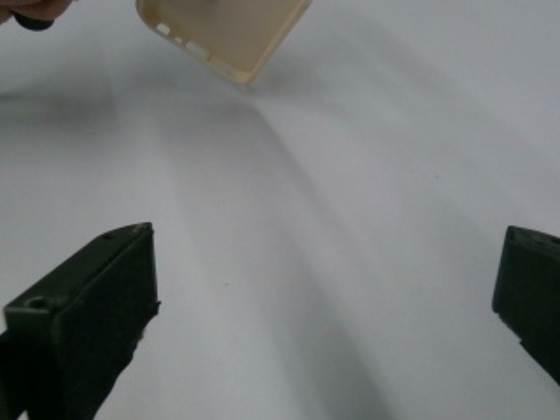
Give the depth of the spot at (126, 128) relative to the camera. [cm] 28.3 cm.
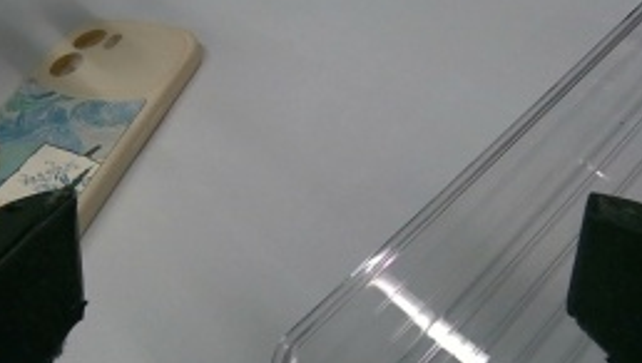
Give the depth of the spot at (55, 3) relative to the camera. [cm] 31.9 cm.
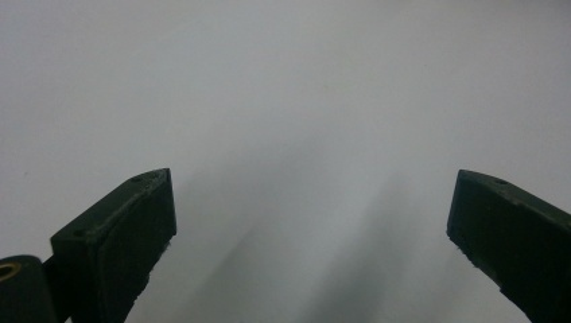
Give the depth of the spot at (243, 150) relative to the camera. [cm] 15.8 cm.
